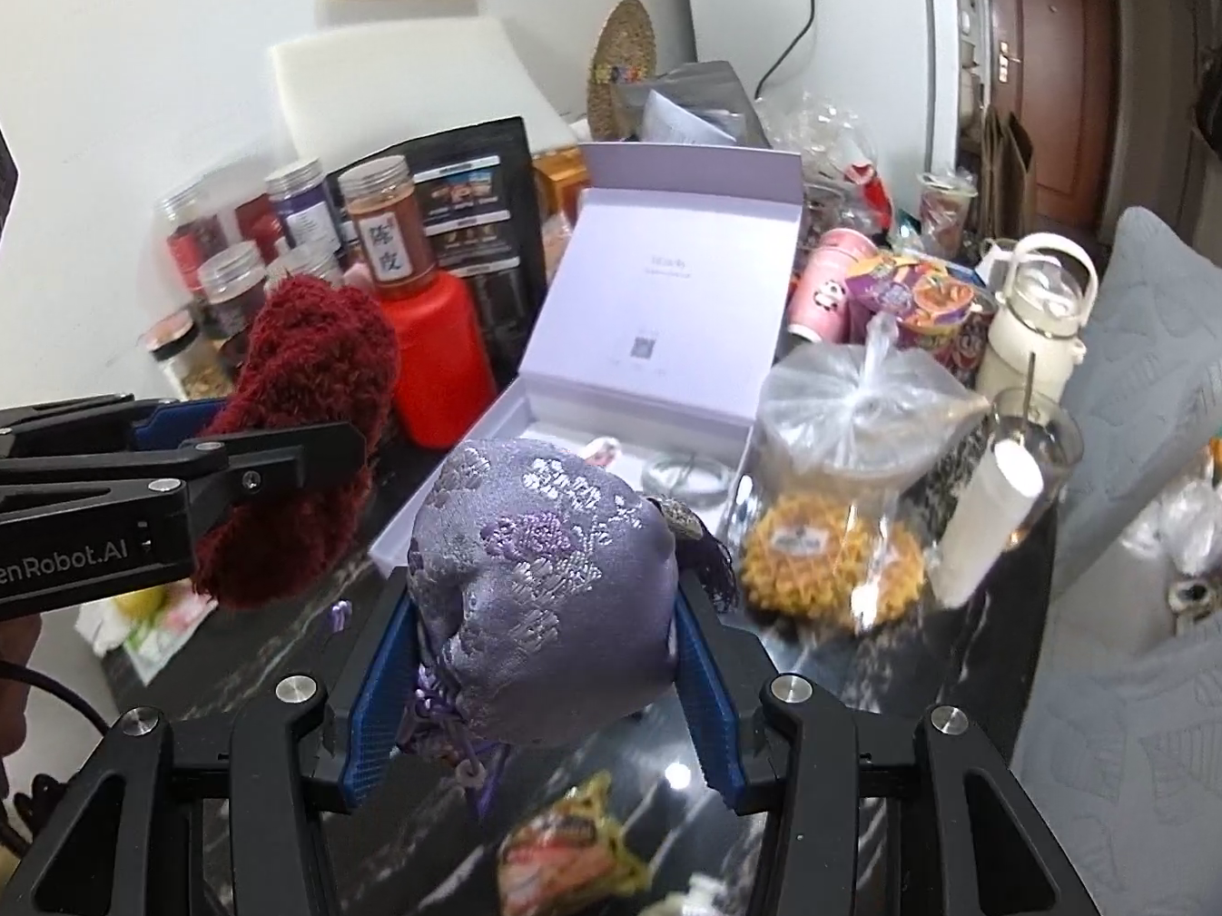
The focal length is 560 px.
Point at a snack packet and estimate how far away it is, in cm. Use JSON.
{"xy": [566, 856], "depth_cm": 22.6}
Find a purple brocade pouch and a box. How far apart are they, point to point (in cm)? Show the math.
Purple brocade pouch: pixel (547, 593), depth ≈ 9.0 cm
Box: pixel (647, 320), depth ≈ 47.6 cm
Offset in the image plane ≈ 15.2 cm
Depth offset = 47.6 - 9.0 = 38.6 cm
Distance = √(offset in the image plane² + depth offset²) = √(15.2² + 38.6²) = 41.5 cm
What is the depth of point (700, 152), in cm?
45.7
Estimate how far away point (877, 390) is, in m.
0.35
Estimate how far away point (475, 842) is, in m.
0.27
